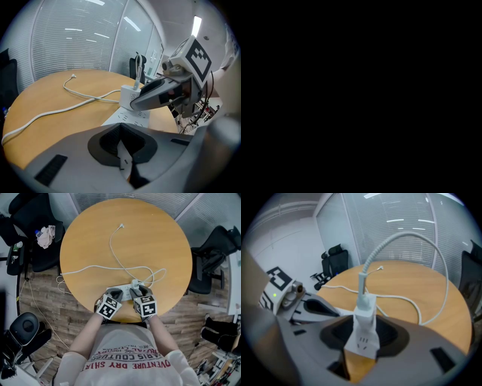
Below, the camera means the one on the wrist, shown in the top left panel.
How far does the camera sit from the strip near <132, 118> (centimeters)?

The strip near <132, 118> sits about 13.2 cm away.

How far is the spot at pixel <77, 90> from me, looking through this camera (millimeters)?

Roughly 206 mm.

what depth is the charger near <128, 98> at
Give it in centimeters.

Depth: 13.7 cm.

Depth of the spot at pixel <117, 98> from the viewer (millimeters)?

Close to 232 mm.

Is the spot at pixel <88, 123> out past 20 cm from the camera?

No.

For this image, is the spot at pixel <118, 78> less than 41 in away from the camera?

Yes.

